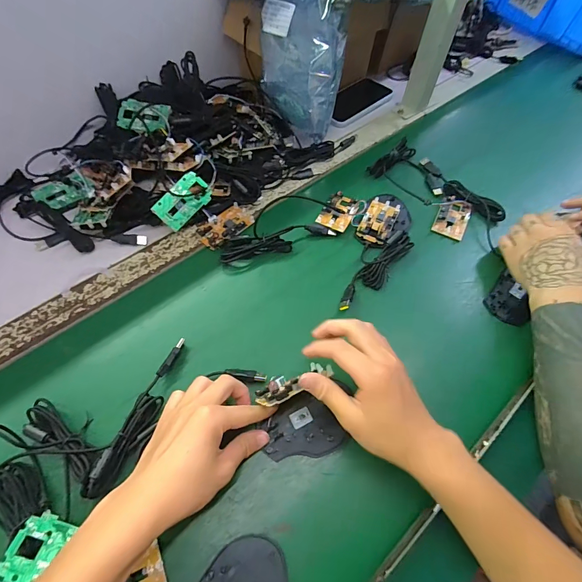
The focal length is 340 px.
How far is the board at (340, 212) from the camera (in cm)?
50.4
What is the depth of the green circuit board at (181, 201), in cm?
46.6
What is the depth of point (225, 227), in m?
0.485
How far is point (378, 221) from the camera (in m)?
0.492
